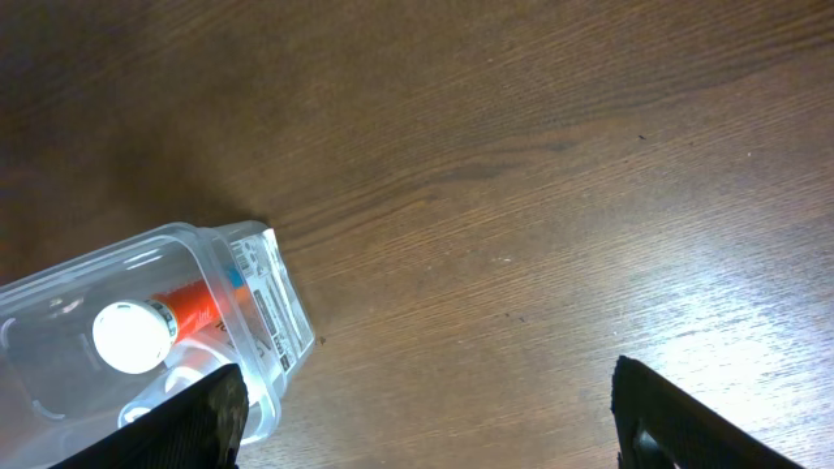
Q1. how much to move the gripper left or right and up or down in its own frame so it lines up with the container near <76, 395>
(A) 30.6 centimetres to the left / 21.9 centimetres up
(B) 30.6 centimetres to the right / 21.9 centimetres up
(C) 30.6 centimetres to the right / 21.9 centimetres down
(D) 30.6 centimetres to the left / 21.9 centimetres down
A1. D

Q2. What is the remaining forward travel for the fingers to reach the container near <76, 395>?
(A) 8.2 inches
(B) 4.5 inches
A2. A

